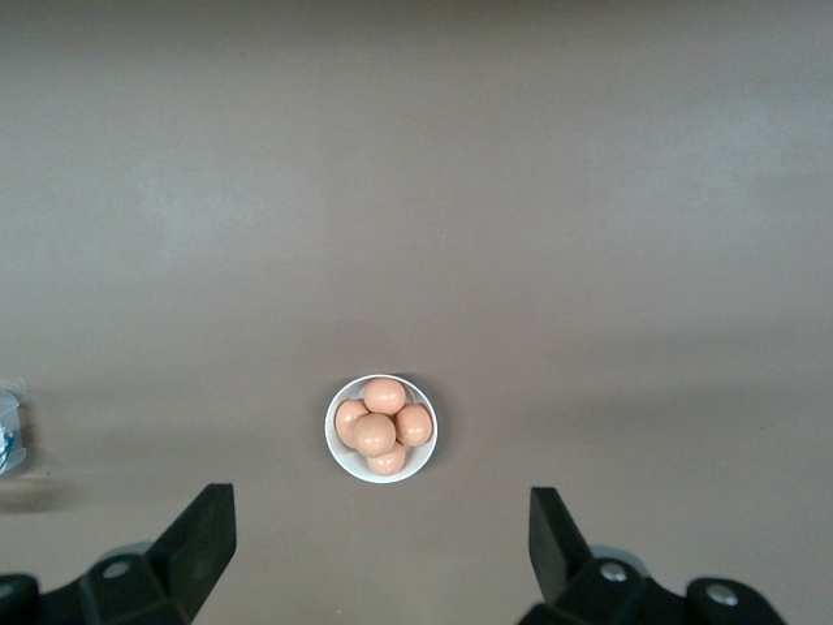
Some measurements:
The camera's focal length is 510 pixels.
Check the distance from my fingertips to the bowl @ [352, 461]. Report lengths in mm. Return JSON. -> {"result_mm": 396}
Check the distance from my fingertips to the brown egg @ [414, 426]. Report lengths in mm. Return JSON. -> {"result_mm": 363}
